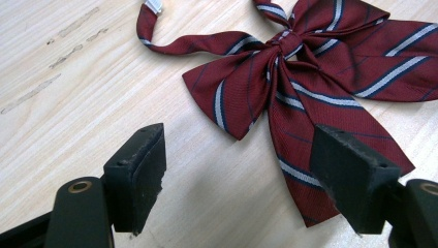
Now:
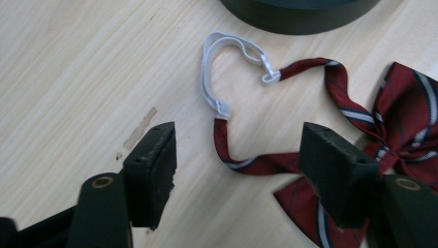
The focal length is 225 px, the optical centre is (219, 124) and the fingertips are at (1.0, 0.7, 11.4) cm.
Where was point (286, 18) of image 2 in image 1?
out of view
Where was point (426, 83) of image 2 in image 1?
out of view
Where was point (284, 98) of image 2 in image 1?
[214, 6]
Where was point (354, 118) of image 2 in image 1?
[267, 10]
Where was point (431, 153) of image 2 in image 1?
[332, 40]
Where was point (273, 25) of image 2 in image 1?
out of view
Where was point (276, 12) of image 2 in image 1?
out of view
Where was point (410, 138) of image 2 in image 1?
[314, 27]
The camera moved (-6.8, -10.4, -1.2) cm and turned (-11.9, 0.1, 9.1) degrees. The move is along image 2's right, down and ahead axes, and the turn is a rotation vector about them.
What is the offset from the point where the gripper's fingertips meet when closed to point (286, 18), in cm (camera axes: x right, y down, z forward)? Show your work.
Match in image 1: out of view, so can't triangulate
Depth by eye ~ 14.9 cm
Right of the camera = (x - centre x) * depth / focal length = (286 - 219) * 14.9 / 225 = 4.4 cm
Down from the camera = (y - centre y) * depth / focal length = (18 - 124) * 14.9 / 225 = -7.0 cm
From the fingertips = (right, down, depth) - fingertips = (4.4, -7.0, 14.9) - (1.0, 0.7, 11.4) = (3.4, -7.7, 3.5) cm
Between the fingers? no
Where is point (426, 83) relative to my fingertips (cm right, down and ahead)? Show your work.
Match in image 1: out of view, so can't triangulate
Depth by eye ~ 14.0 cm
Right of the camera = (x - centre x) * depth / focal length = (426 - 219) * 14.0 / 225 = 12.9 cm
Down from the camera = (y - centre y) * depth / focal length = (83 - 124) * 14.0 / 225 = -2.6 cm
From the fingertips = (right, down, depth) - fingertips = (12.9, -2.6, 14.0) - (1.0, 0.7, 11.4) = (11.9, -3.3, 2.6) cm
Between the fingers? no
